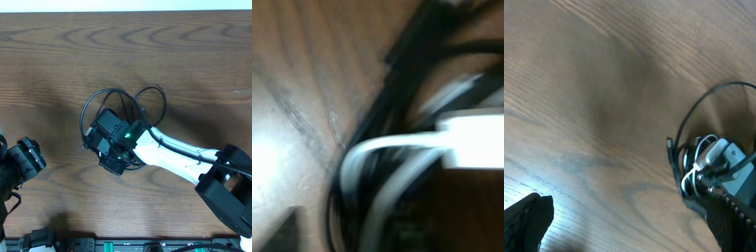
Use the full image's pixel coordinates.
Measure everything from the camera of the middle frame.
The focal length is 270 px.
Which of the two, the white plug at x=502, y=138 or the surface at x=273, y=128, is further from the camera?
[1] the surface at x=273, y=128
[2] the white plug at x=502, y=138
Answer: [1]
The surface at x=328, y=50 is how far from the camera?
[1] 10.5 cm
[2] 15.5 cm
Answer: [1]
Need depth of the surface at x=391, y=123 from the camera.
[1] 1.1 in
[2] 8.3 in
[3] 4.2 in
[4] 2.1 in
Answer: [3]
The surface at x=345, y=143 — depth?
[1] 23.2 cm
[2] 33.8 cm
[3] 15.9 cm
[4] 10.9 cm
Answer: [4]
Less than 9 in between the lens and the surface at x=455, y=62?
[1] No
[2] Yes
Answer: [2]
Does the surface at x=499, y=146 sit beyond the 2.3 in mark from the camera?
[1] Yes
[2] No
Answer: [1]
